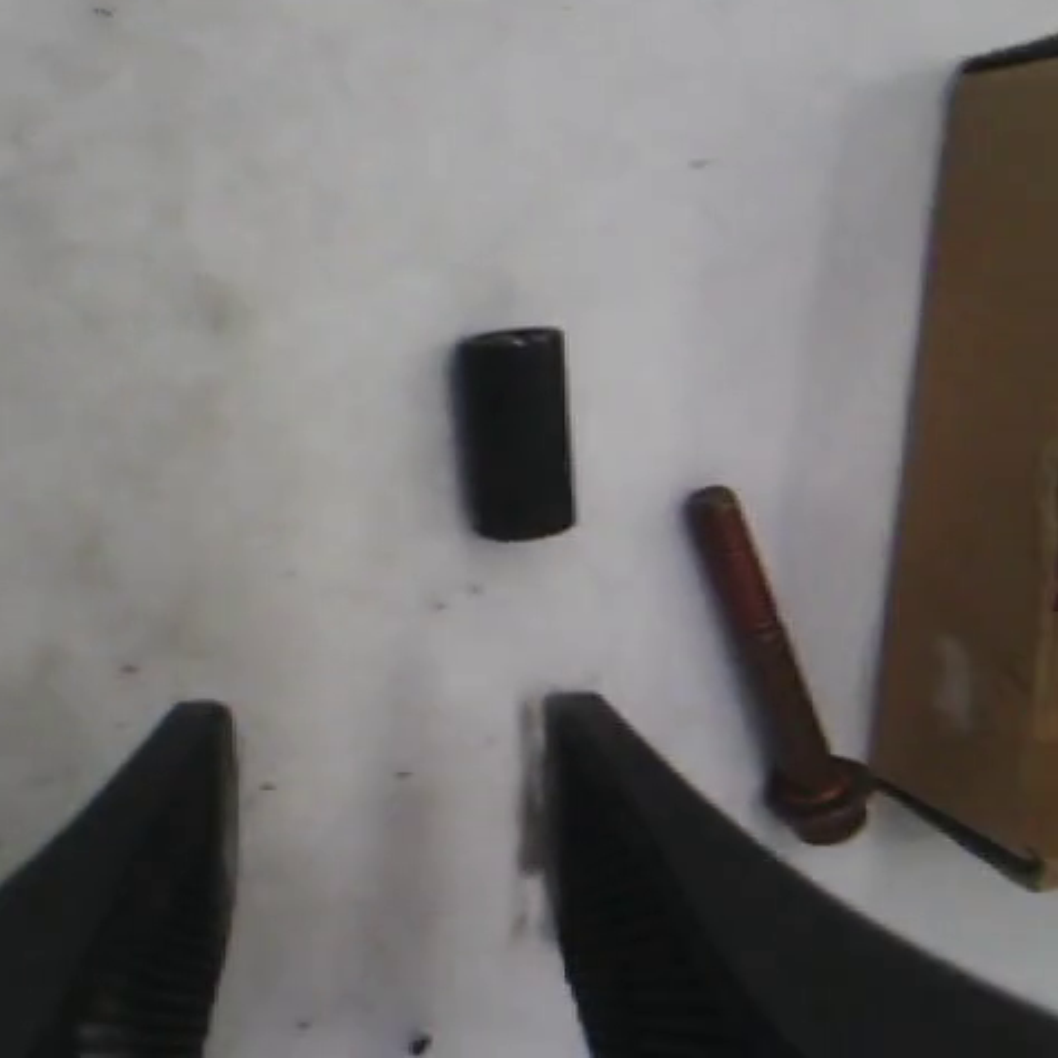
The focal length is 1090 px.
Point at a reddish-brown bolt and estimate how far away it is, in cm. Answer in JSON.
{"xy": [764, 643], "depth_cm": 20.7}
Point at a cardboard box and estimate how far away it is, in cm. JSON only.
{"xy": [987, 481], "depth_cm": 20.5}
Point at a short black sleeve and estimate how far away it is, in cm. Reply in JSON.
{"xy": [516, 429], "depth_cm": 17.5}
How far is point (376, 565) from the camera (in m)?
0.184
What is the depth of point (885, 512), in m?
0.221
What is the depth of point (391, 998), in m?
0.198
